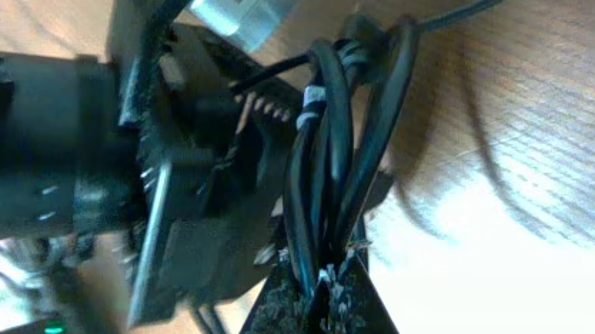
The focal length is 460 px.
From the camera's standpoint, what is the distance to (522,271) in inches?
6.74

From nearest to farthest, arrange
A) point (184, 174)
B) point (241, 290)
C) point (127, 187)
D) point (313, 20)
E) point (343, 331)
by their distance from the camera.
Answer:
point (343, 331) → point (184, 174) → point (127, 187) → point (241, 290) → point (313, 20)

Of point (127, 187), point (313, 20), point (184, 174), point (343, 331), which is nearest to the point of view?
point (343, 331)

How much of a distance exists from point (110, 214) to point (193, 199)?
0.033 m

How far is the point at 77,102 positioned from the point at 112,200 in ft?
0.100

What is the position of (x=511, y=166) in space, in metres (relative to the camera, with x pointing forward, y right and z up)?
(0.171, 0.080, 0.000)

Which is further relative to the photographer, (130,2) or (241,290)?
(241,290)

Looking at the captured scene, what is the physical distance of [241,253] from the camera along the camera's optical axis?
0.493 feet

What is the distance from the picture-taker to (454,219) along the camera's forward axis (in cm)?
18.8

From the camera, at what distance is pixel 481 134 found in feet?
0.582

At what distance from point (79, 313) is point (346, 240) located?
411 mm

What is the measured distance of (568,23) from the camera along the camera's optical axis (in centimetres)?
15.2

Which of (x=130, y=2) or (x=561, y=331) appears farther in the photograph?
(x=561, y=331)

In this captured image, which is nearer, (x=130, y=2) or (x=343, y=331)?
(x=343, y=331)

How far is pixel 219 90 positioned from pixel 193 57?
0.021m

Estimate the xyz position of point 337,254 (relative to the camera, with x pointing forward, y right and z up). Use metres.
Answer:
(0.095, 0.008, -0.017)

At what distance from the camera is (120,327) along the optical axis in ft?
1.367

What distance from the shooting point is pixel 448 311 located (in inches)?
7.63

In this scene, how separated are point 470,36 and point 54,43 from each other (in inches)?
18.18

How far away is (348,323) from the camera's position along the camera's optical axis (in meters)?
0.071

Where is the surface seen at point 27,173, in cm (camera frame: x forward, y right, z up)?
(12.8, -7.4, -0.2)

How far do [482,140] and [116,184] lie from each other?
0.132 meters

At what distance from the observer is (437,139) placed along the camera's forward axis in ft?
0.626
